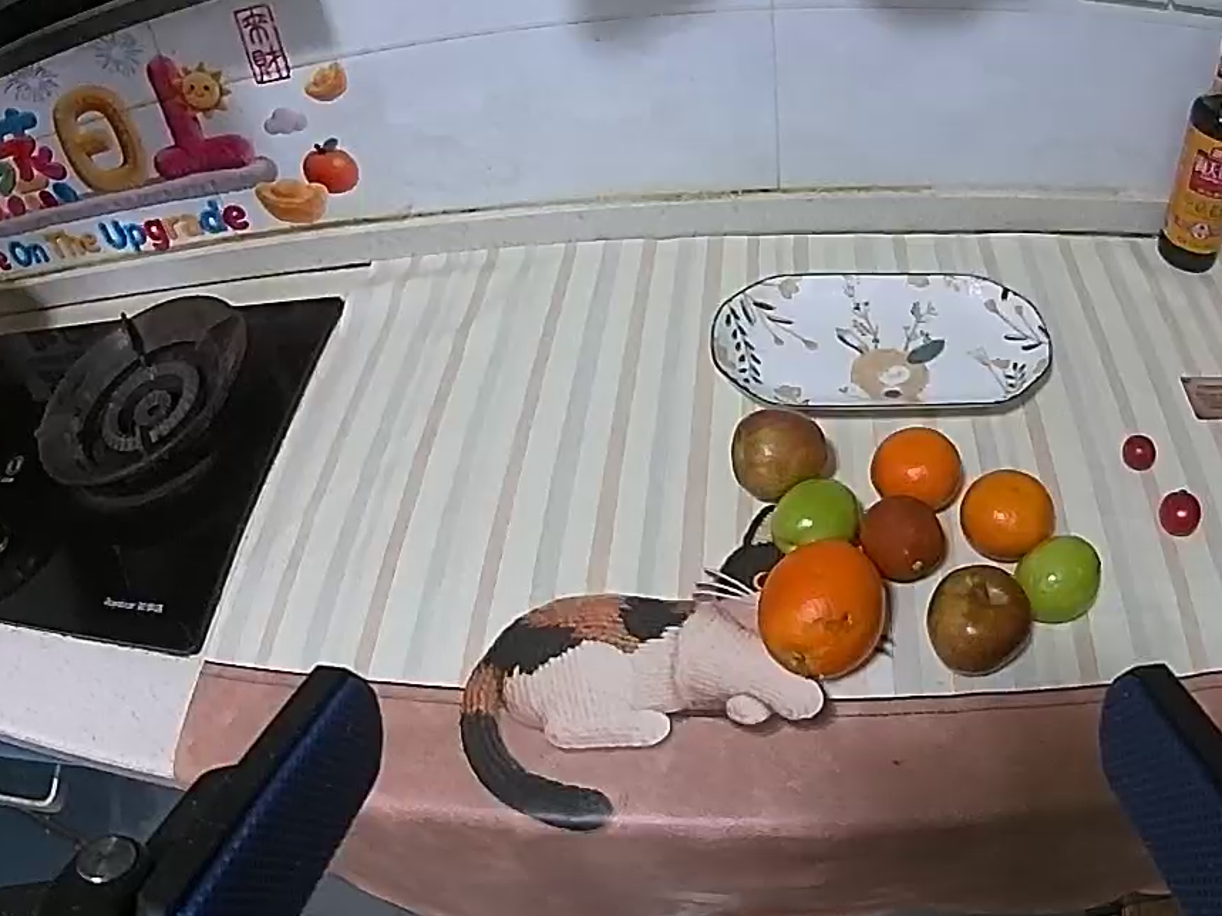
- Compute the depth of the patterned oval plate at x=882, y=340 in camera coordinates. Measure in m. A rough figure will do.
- 0.70 metres
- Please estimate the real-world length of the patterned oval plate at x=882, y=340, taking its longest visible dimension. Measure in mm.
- 277 millimetres
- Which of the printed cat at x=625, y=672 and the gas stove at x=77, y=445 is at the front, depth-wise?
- the printed cat
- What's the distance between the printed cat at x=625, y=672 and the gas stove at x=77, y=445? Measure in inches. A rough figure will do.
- 22 inches
